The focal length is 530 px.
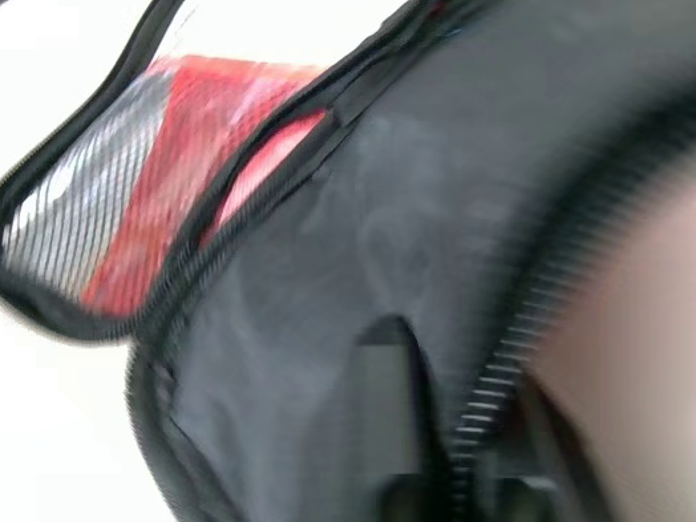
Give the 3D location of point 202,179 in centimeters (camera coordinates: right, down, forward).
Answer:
(-5.1, -2.8, 18.7)

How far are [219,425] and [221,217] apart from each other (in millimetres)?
72

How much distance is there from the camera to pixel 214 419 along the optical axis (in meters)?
0.13

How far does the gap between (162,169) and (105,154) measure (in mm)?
36

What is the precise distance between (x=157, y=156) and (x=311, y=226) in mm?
88

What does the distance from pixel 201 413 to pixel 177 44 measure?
19.3cm

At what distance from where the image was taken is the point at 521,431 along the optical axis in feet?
0.21

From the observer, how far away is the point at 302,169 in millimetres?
167

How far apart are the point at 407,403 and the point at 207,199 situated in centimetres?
13.5

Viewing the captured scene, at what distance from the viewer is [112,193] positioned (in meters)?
0.20

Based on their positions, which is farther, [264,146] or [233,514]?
[264,146]

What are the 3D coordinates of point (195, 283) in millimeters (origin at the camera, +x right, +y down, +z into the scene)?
(-45, 7, 158)

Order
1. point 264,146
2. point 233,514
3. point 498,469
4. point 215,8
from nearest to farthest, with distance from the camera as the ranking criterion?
1. point 498,469
2. point 233,514
3. point 264,146
4. point 215,8

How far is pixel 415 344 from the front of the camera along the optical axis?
73 millimetres

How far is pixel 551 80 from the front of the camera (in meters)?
0.14

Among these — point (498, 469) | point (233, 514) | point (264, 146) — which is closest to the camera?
point (498, 469)

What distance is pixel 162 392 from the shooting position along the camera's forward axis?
138 mm

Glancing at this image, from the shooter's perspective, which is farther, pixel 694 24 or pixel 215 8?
pixel 215 8

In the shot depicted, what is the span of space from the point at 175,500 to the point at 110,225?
0.11 metres

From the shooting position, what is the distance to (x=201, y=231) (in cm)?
17.2

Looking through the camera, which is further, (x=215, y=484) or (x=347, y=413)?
(x=215, y=484)

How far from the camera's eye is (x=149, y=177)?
20.0cm

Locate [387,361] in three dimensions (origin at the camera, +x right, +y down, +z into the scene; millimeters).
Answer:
(5, 13, 69)
